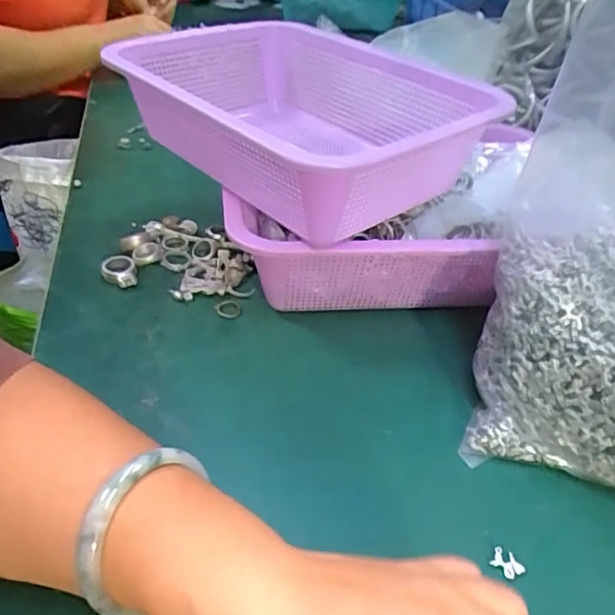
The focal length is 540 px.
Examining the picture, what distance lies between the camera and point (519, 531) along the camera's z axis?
29.3 centimetres

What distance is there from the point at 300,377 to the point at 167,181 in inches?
11.98

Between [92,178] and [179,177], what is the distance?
0.088 meters

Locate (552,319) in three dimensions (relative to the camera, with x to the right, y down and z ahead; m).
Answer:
(0.132, 0.007, 0.292)

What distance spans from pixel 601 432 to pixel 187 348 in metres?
0.262

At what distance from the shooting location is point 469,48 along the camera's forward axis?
0.915 meters

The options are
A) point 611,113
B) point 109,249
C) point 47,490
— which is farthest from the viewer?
point 611,113

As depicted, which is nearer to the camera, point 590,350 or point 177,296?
point 590,350

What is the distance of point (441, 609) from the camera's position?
183mm

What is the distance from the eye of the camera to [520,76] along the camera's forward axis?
0.566 m

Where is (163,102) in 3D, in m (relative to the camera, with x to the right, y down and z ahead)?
(-0.094, -0.133, 0.351)

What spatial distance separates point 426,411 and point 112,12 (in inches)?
32.67

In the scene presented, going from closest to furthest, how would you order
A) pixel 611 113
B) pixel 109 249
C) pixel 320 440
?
pixel 320 440 → pixel 109 249 → pixel 611 113

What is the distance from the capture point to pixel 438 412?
352 mm

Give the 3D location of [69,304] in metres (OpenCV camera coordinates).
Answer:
(-0.179, -0.002, 0.406)

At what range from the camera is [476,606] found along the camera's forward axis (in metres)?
0.192

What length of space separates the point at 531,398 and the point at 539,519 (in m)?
0.066

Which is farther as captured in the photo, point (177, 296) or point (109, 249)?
point (109, 249)

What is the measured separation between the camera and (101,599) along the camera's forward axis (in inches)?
8.15

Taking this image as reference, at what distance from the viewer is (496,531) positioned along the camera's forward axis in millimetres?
291

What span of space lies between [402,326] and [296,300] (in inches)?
3.32

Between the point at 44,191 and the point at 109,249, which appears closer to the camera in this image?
the point at 109,249

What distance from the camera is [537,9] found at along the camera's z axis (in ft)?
1.812
